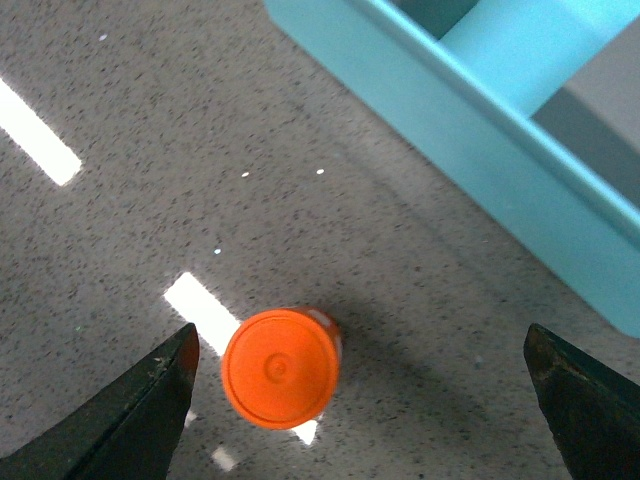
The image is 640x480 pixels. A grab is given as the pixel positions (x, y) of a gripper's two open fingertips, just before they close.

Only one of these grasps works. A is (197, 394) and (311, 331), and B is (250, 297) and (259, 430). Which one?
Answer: B

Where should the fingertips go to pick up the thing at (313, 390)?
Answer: [[241, 304], [341, 414]]

